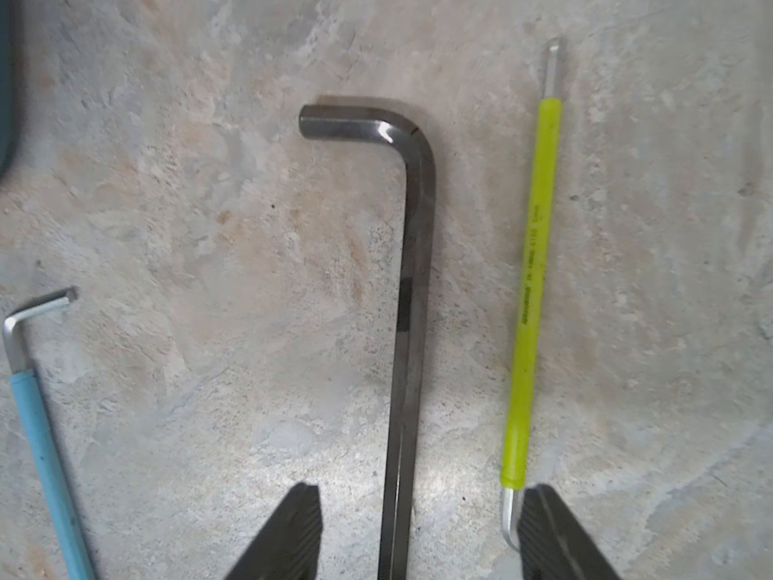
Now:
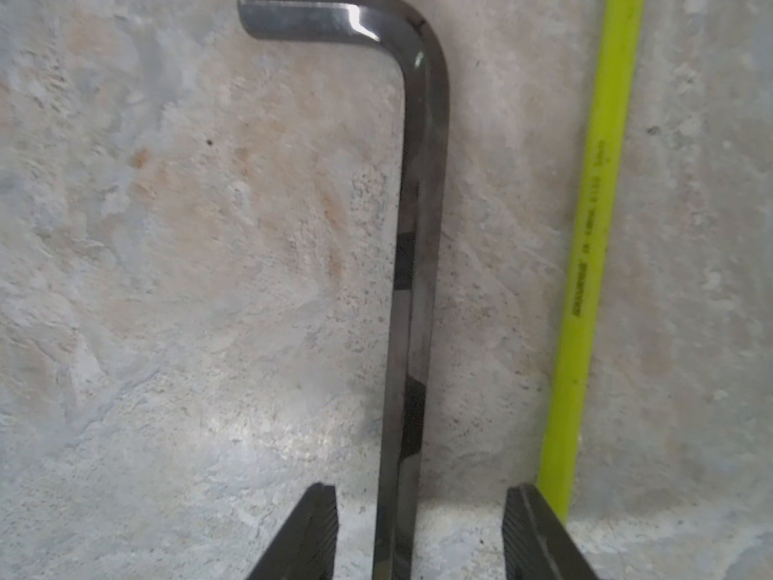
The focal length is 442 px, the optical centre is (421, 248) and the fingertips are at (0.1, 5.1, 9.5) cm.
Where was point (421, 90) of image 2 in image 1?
[417, 173]
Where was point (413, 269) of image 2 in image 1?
[411, 306]
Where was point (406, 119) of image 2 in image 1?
[407, 191]
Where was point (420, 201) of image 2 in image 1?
[417, 246]
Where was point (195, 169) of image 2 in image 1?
[262, 224]
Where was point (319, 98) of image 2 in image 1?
[349, 176]
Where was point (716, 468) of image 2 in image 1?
[634, 438]
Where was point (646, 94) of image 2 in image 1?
[568, 174]
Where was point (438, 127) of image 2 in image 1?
[428, 197]
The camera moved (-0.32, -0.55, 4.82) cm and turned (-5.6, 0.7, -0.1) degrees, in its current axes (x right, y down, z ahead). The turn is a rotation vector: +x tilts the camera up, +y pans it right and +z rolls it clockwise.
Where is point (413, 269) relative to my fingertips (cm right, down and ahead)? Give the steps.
Match in image 1: (411, 306)
Lens distortion: small, but non-square pixels can throw off triangulation
Depth by eye: about 10.4 cm
Right of the camera = (x - centre x) * depth / focal length = (413 - 421) * 10.4 / 442 = -0.2 cm
Down from the camera = (y - centre y) * depth / focal length = (269 - 248) * 10.4 / 442 = 0.5 cm
Offset = (right, down, depth) - fingertips = (-0.2, 0.5, 10.4) - (0.1, 5.1, 9.5) = (-0.3, -4.6, 0.9) cm
Between the fingers? no
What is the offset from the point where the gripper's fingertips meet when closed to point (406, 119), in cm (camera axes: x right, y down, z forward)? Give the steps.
Match in image 1: (407, 191)
Lens distortion: small, but non-square pixels can throw off triangulation
Depth by eye: about 10.3 cm
Right of the camera: about -0.3 cm
Down from the camera: about -2.8 cm
Offset = (right, down, depth) - fingertips = (-0.3, -2.8, 10.3) - (0.1, 5.1, 9.5) = (-0.4, -7.9, 0.8) cm
Between the fingers? no
